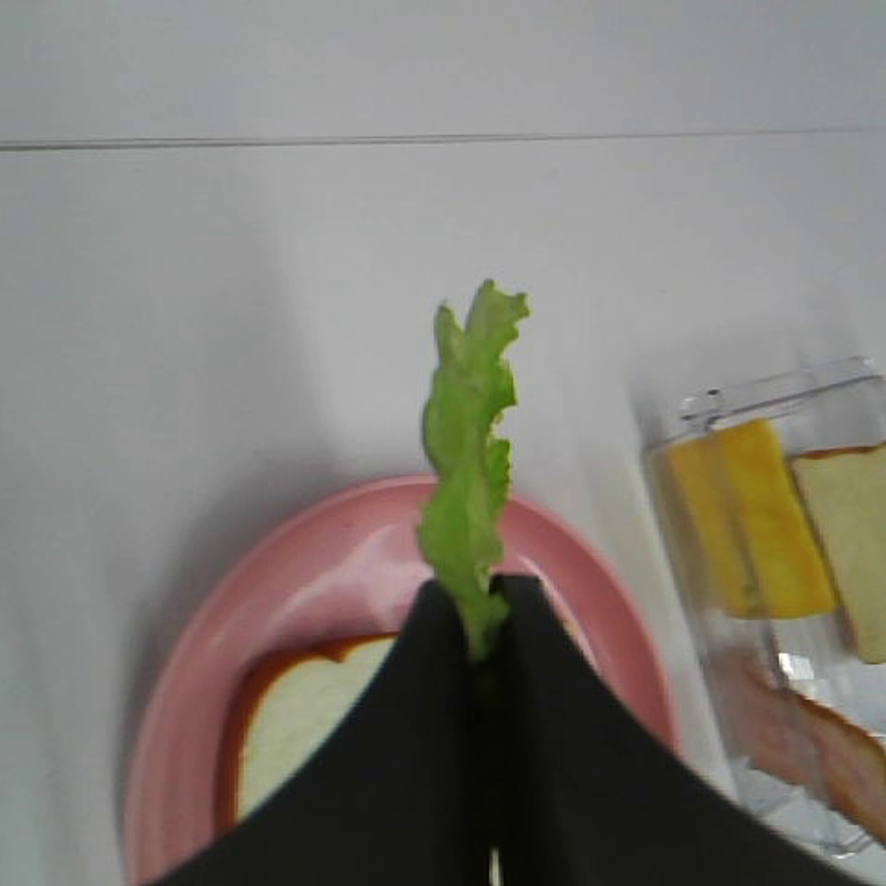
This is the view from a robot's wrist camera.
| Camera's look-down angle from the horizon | 59 degrees |
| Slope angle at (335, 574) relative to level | 11 degrees |
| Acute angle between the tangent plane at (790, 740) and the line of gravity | 13 degrees |
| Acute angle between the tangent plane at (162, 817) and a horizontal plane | 48 degrees |
